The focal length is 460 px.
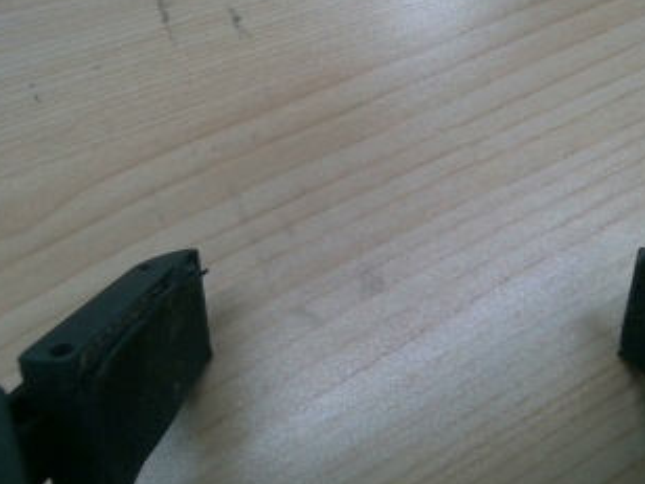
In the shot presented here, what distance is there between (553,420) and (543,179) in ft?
0.19

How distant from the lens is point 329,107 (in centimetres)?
12.9

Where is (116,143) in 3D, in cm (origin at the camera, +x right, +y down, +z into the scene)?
(-5.6, -2.7, 13.0)

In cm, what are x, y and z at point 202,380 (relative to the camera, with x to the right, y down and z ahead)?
(-2.5, 2.9, 9.9)

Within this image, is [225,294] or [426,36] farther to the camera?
[426,36]

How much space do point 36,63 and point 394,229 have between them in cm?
12.4

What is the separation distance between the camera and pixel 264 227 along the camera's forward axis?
0.372 ft

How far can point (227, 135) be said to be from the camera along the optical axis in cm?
12.8

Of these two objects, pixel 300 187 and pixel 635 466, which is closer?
pixel 635 466

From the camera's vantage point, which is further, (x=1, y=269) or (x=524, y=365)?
(x=1, y=269)

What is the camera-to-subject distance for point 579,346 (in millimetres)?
92

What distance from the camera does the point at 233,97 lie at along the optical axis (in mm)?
134

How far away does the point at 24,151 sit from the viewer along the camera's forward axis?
5.18 inches

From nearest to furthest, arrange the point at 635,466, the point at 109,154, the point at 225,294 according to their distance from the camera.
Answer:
the point at 635,466
the point at 225,294
the point at 109,154

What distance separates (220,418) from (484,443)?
53 millimetres

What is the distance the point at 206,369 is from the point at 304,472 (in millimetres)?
30

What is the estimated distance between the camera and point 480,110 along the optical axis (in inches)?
4.89

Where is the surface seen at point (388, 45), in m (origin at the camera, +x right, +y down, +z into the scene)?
(0.021, -0.061, 0.139)

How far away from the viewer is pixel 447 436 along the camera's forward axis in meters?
0.09

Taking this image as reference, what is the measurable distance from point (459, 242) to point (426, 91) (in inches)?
1.94

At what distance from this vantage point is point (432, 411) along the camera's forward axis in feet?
0.29

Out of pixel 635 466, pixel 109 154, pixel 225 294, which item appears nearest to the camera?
pixel 635 466

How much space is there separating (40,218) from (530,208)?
12.3cm
